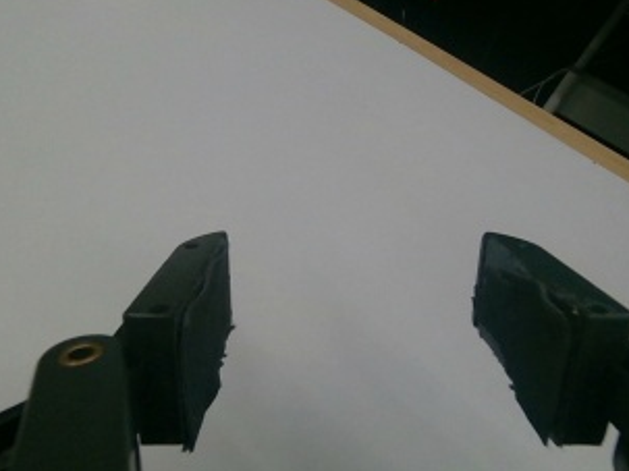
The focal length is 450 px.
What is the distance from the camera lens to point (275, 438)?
15.2 cm

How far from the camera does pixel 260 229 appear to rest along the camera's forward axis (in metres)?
0.21

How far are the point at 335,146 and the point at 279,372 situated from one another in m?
0.15

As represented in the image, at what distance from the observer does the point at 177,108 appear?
263 mm

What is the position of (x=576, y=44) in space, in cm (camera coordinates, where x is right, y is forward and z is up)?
(83.6, 142.9, 61.0)

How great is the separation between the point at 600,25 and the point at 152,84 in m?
1.56

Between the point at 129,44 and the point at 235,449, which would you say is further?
the point at 129,44

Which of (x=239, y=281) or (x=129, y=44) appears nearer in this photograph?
(x=239, y=281)

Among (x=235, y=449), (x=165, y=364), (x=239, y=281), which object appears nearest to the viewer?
(x=165, y=364)

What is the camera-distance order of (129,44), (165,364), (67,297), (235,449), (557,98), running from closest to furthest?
(165,364), (235,449), (67,297), (129,44), (557,98)

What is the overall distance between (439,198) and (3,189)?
22.2cm

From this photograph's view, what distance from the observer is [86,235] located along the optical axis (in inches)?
7.40

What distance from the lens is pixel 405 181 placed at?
27.2cm

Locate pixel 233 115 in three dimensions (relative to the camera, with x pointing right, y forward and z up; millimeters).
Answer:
(-49, 273, 73)

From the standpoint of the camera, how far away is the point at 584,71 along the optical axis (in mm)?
1441

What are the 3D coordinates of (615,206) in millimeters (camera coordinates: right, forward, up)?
(214, 319, 21)

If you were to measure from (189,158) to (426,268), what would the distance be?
134mm

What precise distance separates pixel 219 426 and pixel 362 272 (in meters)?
0.10

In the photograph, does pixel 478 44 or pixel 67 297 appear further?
pixel 478 44

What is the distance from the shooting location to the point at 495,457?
0.17m

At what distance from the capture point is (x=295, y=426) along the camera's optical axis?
0.514ft

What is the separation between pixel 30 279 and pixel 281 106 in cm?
18.1

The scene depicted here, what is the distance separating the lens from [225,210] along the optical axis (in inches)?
8.56
